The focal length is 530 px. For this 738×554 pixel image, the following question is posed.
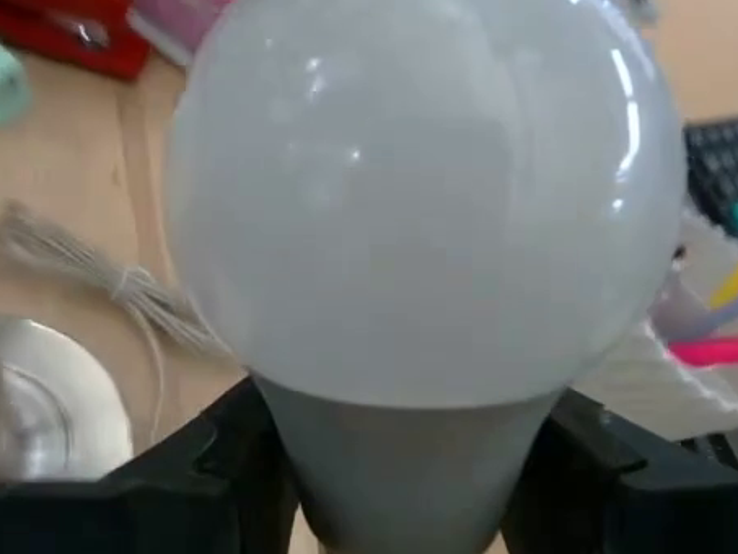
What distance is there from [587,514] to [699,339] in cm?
28.3

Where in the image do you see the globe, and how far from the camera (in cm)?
(424, 183), 5.3 cm

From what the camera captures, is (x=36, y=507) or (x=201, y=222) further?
(x=201, y=222)

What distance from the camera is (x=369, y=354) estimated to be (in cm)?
5.5

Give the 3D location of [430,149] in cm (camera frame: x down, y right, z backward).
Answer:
(-1.3, 0.6, -5.3)

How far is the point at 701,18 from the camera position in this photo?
0.637 metres

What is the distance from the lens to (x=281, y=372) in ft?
0.193

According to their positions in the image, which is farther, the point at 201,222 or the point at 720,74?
the point at 720,74

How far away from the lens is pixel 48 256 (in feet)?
0.846

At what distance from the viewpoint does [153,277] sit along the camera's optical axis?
0.945 feet

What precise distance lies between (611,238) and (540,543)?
4.9 centimetres

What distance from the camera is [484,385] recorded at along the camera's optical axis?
0.056 m

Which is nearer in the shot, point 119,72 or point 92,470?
point 92,470

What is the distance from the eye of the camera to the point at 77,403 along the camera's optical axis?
22.2cm

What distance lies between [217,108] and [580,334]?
0.156ft

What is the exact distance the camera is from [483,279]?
0.053 metres

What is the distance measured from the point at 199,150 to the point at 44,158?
0.300 metres

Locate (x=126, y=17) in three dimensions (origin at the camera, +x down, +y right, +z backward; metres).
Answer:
(-0.166, -0.155, -0.325)
